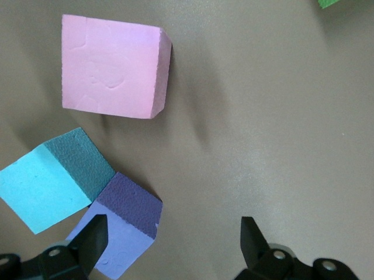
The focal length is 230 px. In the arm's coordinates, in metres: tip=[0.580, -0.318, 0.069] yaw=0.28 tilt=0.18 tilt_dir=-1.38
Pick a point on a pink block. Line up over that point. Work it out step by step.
Pink block: pixel (114, 73)
Where the gripper would land: (179, 182)
Offset right in the picture ≈ -0.037 m
Offset up in the picture ≈ 0.109 m
Picture right, in the arm's axes = (cos(yaw), sin(yaw)) = (cos(0.28), sin(0.28)) = (0.961, 0.276)
Picture up, in the arm's axes = (-sin(yaw), cos(yaw)) = (-0.276, 0.961)
Move = offset right × picture right + offset up × picture up = -0.037 × (0.961, 0.276) + 0.109 × (-0.276, 0.961) = (-0.066, 0.095) m
Target = tip + move = (0.580, -0.318) + (-0.066, 0.095) = (0.514, -0.223) m
Distance to move = √((-0.066)² + 0.095²) = 0.116 m
Already lined up (within 0.02 m)? 0.116 ≥ 0.02, so no
